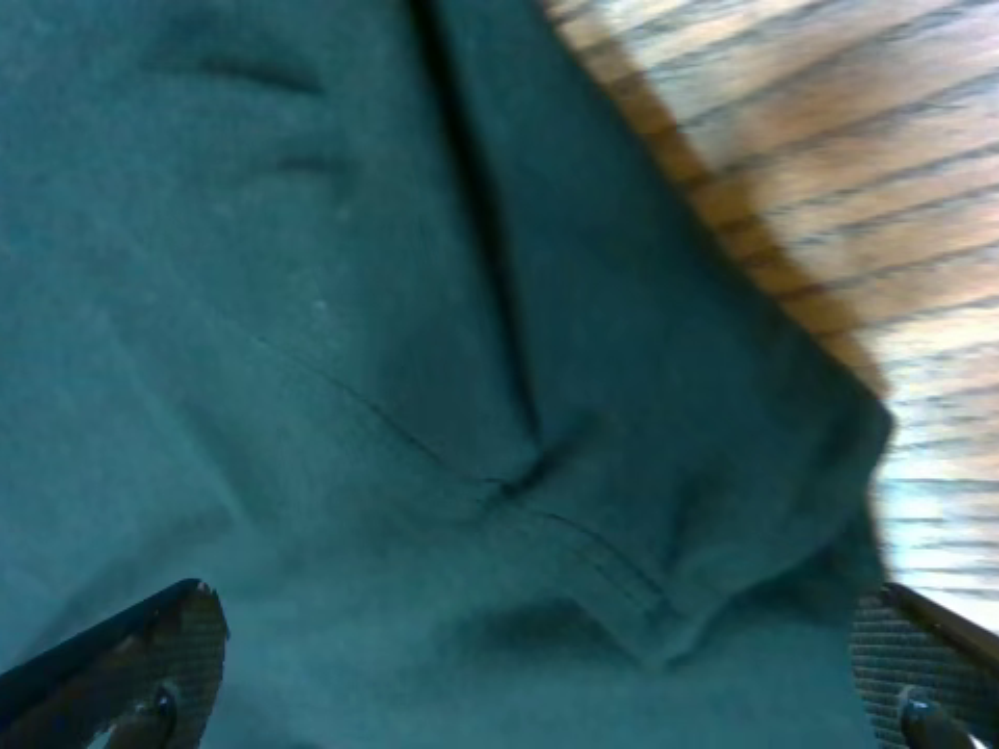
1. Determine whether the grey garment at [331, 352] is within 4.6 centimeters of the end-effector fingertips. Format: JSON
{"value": false}
